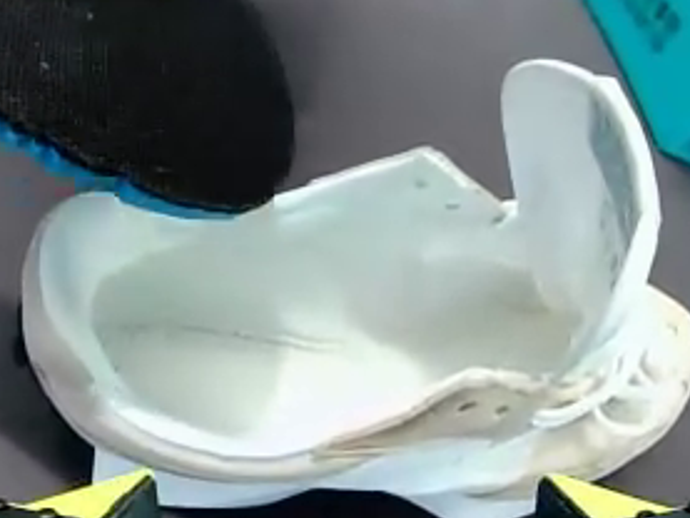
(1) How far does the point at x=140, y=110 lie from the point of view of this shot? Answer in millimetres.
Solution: 79
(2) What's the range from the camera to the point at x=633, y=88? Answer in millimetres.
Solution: 423
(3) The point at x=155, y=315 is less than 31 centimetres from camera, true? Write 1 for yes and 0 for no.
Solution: 1
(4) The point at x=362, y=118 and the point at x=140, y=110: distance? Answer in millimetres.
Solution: 256
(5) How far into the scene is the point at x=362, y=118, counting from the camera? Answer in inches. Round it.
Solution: 13
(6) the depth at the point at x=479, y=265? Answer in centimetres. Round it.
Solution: 17
